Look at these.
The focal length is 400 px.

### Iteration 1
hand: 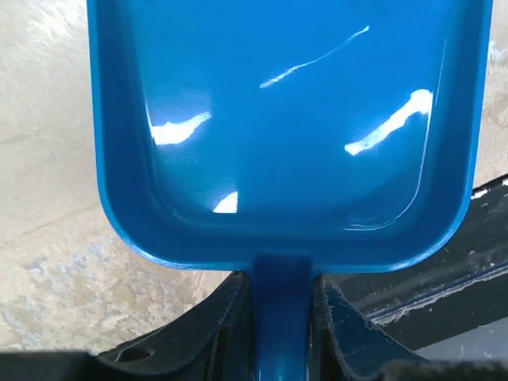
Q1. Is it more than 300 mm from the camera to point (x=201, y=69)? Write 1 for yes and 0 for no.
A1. 0

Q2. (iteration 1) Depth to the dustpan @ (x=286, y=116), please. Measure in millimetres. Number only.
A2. 132


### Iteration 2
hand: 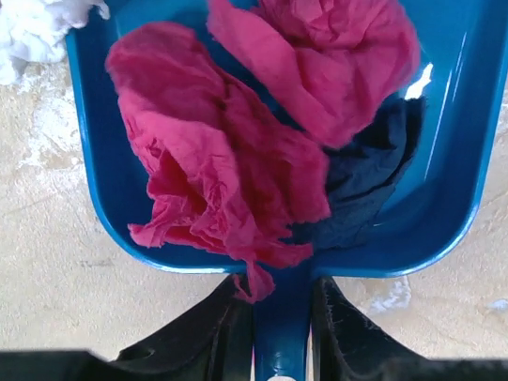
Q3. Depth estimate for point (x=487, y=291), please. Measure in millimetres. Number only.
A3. 154

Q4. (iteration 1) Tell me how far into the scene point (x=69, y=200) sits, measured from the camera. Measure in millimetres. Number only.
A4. 226

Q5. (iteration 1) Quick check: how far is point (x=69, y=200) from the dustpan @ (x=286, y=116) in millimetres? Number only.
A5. 146

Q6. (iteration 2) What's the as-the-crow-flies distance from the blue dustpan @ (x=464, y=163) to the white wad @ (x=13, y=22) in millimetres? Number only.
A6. 132

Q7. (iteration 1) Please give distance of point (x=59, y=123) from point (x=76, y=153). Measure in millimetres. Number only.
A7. 16

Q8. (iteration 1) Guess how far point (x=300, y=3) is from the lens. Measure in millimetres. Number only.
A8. 123

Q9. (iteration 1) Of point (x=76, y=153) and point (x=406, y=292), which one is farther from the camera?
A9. point (x=406, y=292)

